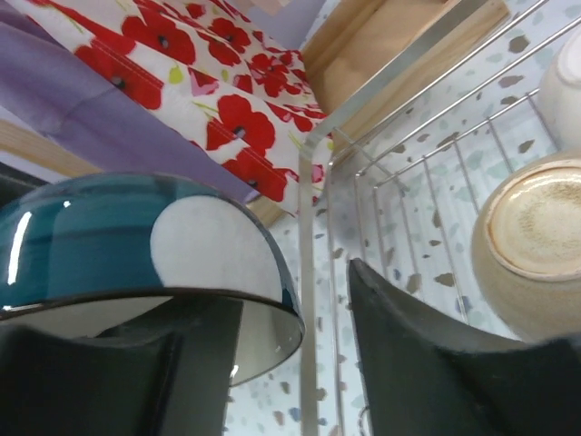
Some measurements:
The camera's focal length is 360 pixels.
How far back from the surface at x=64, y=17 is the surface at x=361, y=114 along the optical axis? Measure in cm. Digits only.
17.7
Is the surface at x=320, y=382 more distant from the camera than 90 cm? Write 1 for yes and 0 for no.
0
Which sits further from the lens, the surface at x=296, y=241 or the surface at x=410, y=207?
surface at x=296, y=241
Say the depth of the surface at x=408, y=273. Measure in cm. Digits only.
32.2
